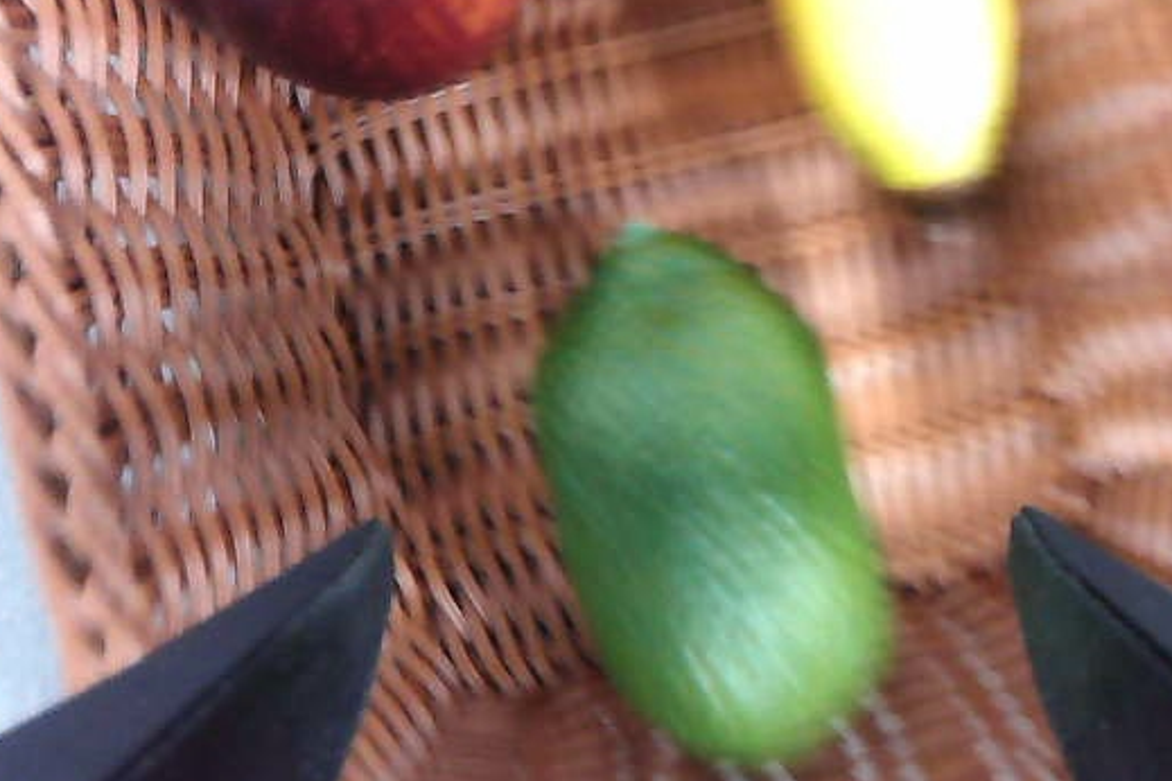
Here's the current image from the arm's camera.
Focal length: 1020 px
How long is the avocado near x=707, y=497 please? ~8.6 cm
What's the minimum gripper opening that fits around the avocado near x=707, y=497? ~4.7 cm
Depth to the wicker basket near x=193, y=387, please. ~16.4 cm
